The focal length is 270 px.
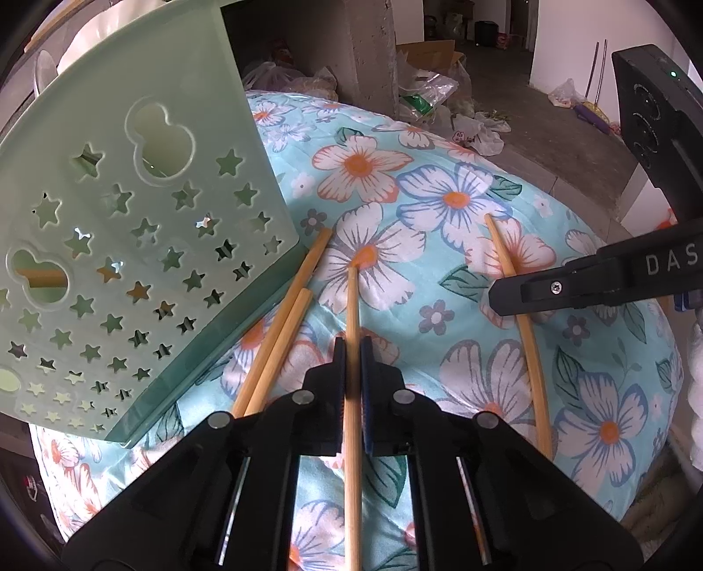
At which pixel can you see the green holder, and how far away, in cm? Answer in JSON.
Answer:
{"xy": [132, 246], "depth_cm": 6.6}

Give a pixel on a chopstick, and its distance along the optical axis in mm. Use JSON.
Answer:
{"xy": [351, 316], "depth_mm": 123}

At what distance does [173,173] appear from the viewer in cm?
6.5

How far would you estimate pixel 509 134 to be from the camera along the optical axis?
1.043 m

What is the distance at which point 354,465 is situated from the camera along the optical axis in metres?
0.091

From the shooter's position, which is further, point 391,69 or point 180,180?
point 391,69

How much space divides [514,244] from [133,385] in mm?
220

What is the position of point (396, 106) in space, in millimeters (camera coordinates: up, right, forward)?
(433, 108, 571)

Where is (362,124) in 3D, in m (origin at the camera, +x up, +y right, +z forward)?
(0.133, 0.008, 0.205)

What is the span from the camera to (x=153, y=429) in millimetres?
102

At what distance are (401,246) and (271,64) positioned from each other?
2.008ft

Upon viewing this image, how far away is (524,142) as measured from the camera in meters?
1.007

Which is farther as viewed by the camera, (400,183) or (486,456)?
(400,183)

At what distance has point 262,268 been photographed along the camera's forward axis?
4.87 inches

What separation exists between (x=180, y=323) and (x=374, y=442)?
0.308 ft

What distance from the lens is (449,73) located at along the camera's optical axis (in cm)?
85.4

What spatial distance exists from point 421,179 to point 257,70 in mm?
577

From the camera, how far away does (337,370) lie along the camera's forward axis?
0.093 meters

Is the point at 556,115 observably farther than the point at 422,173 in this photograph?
Yes
